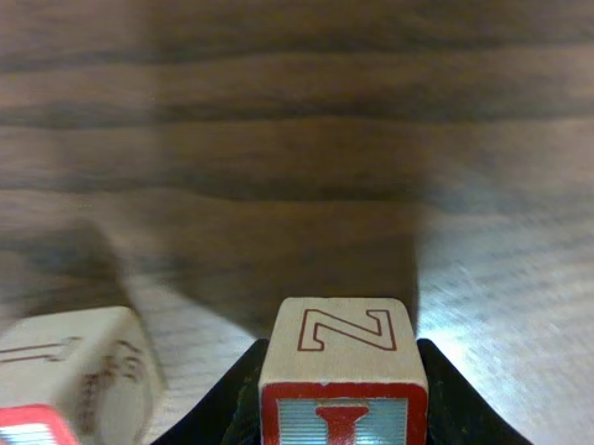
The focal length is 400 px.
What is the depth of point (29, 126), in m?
0.080
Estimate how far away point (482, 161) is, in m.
0.084
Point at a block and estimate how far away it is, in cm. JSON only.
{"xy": [342, 381], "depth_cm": 6.9}
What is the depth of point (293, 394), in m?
0.069
